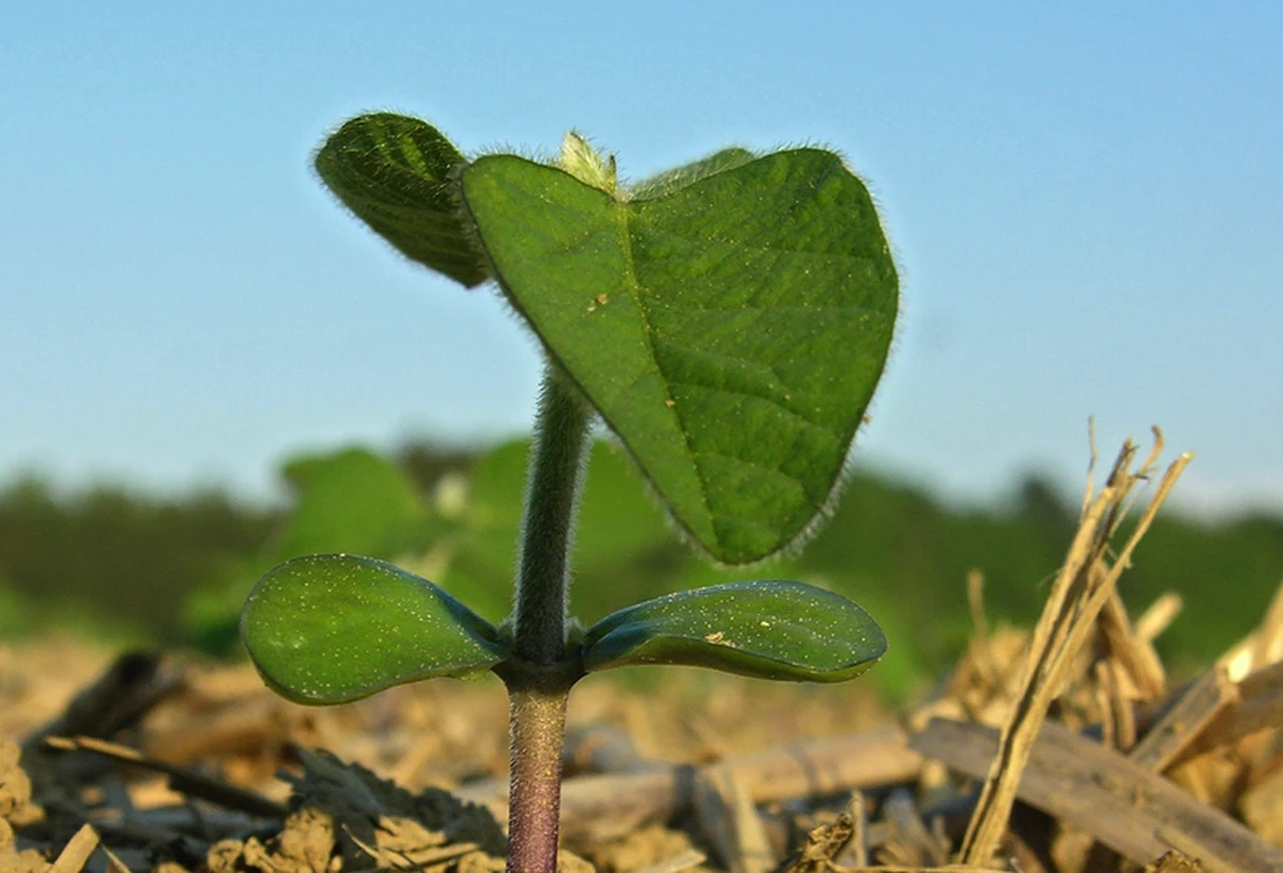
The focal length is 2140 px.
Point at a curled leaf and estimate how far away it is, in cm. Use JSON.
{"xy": [744, 631], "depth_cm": 14.7}
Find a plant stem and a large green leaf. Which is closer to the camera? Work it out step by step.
Plant stem: pixel (550, 523), depth ≈ 15.3 cm
Large green leaf: pixel (706, 323), depth ≈ 13.0 cm
Depths: 13.0 < 15.3
Answer: large green leaf
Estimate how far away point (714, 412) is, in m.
0.125
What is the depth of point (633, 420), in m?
0.123
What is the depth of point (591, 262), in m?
0.131
